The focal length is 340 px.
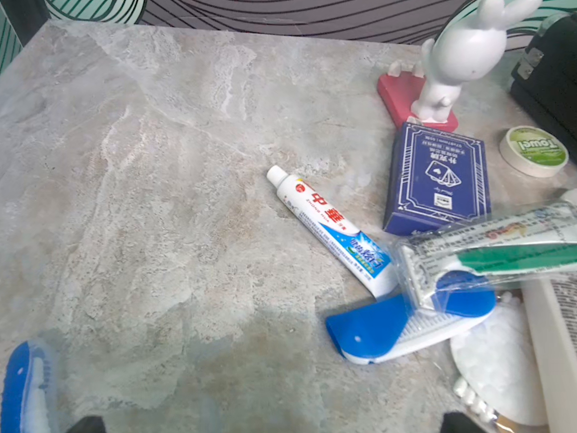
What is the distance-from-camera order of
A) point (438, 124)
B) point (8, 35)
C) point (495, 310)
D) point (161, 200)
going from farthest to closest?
point (8, 35) → point (438, 124) → point (161, 200) → point (495, 310)

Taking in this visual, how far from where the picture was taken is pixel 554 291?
18.3 cm

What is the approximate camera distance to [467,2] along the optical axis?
36.4 cm

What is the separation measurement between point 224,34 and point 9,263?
0.29 meters

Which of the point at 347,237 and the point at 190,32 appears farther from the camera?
the point at 190,32

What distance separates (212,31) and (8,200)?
0.838ft

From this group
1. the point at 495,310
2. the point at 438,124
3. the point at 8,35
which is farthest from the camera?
the point at 8,35

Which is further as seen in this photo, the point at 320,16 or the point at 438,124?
the point at 320,16

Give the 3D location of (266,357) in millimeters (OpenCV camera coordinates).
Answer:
(-12, 68, 170)

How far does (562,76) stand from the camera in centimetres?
28.5

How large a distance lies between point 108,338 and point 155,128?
16.1 centimetres

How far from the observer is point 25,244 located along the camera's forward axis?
0.20 meters

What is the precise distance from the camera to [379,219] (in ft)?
0.76

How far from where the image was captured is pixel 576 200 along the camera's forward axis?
241mm

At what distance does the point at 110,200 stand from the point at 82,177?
32 mm

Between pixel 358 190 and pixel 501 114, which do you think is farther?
pixel 501 114

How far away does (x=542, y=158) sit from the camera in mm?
268

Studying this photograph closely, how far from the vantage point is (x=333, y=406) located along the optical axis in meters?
0.16

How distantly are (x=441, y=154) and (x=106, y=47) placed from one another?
328mm

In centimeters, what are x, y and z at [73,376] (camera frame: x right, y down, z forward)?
(-10.6, 7.4, 15.7)

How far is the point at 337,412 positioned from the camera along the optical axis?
0.517ft

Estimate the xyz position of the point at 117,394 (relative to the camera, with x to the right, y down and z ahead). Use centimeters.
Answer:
(-8.2, 8.0, 15.4)

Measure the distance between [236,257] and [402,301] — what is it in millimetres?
97
